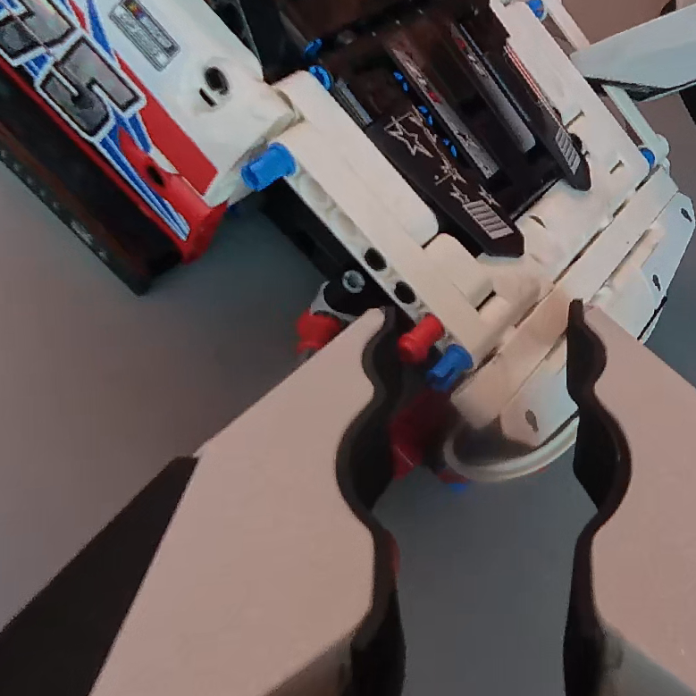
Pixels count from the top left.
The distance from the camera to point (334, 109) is 5.5 inches.
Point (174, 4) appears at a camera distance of 5.4 inches.
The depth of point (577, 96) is 6.9 inches.
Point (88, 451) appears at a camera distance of 5.8 inches.
